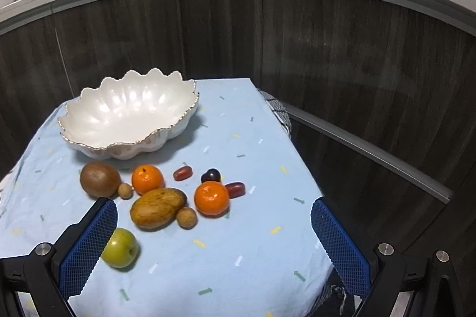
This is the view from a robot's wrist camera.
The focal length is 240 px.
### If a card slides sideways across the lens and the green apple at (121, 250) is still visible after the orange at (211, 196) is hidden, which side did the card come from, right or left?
Right.

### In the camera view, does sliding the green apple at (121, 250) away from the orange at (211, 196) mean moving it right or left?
Left.

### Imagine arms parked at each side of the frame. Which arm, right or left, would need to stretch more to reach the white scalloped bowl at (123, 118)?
Right.

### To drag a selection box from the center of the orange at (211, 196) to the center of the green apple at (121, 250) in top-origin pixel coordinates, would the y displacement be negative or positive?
Positive.

